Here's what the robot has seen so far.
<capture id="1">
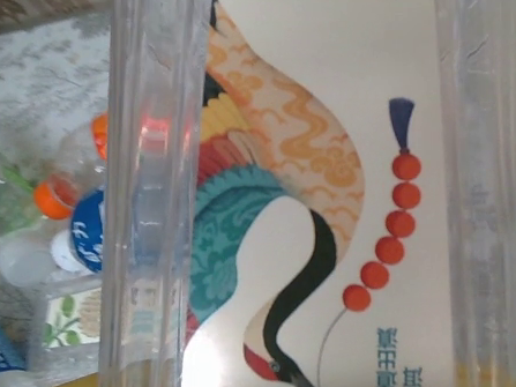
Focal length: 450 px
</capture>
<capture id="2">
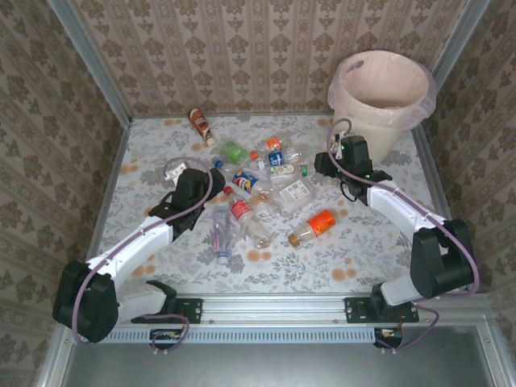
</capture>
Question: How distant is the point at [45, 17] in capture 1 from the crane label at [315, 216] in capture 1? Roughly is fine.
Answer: About 55cm apart.

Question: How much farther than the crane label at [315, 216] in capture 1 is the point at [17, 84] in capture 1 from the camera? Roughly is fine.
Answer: It's 40cm farther away.

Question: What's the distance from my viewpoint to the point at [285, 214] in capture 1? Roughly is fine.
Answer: Approximately 6cm.

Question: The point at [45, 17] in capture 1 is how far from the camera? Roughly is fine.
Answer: I'd estimate 52cm.

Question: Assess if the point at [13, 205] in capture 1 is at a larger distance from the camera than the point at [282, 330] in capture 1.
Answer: yes

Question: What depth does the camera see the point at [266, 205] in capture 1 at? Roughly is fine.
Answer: Close to 6cm.

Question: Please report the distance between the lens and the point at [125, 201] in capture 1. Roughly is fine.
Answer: About 6cm from the camera.

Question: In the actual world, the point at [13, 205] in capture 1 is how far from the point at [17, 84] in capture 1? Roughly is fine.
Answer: About 18cm.

